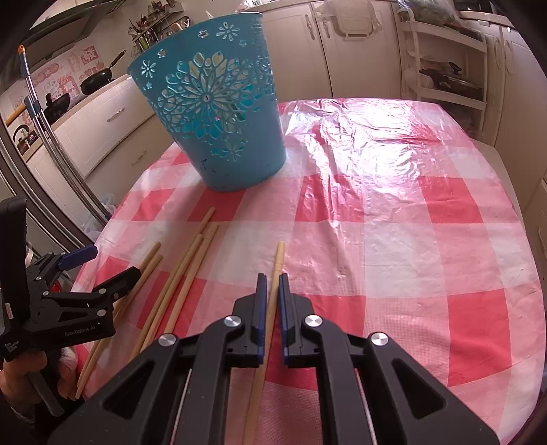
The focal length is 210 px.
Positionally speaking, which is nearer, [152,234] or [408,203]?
[408,203]

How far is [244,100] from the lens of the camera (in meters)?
0.143

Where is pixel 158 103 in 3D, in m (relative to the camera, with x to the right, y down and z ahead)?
(-0.095, -0.103, 0.130)

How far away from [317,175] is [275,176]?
0.139 feet

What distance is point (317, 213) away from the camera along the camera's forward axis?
0.161 metres

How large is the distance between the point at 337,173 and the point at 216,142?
0.366 feet

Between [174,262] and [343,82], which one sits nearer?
[174,262]

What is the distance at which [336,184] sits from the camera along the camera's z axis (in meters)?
0.175

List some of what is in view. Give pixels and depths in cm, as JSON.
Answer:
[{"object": "blue cut-out basket", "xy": [219, 116], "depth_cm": 14.4}, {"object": "shiny plastic sheet", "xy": [369, 137], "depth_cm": 21.0}]

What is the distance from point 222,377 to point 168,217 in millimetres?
202

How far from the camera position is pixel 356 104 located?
0.275 meters

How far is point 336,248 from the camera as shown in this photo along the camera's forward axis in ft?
0.450

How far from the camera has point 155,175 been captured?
0.970 ft

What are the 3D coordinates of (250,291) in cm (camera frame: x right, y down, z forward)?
(-1.6, 4.1, 13.5)

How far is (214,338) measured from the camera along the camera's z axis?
0.221 feet

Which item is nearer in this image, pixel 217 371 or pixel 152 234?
pixel 217 371

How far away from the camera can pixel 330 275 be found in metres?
0.126

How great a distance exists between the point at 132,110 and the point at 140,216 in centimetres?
120.4
